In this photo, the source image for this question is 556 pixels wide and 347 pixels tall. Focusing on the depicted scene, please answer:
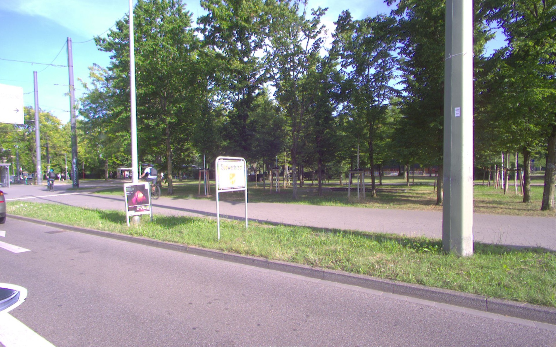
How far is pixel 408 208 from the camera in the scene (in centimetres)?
973

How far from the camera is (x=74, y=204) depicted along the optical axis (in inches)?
515

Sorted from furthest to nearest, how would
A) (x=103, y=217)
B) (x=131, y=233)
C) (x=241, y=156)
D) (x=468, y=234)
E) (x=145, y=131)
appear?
(x=145, y=131) > (x=241, y=156) > (x=103, y=217) > (x=131, y=233) > (x=468, y=234)

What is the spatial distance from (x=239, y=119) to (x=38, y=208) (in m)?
9.82

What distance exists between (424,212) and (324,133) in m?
8.23

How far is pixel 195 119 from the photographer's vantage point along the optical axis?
58.8 ft

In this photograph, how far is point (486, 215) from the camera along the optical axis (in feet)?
26.1

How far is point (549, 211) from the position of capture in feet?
28.2

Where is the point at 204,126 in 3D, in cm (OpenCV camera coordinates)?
(-489, -332, 1889)

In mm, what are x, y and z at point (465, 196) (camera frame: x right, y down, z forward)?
(3005, 274, 4561)

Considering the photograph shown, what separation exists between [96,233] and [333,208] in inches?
285

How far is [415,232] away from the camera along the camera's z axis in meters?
6.23

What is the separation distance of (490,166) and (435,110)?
2599 millimetres

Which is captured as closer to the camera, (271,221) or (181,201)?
(271,221)

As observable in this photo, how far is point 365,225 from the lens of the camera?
7183mm

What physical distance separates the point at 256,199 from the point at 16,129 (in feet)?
149

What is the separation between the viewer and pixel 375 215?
839 centimetres

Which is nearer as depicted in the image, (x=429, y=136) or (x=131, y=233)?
(x=131, y=233)

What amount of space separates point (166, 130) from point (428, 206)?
15581 mm

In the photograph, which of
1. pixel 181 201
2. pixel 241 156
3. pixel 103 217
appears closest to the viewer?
pixel 103 217

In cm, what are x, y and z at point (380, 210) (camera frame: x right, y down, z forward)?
(338, 99, 940)

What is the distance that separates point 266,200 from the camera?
12961mm

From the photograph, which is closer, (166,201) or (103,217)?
(103,217)
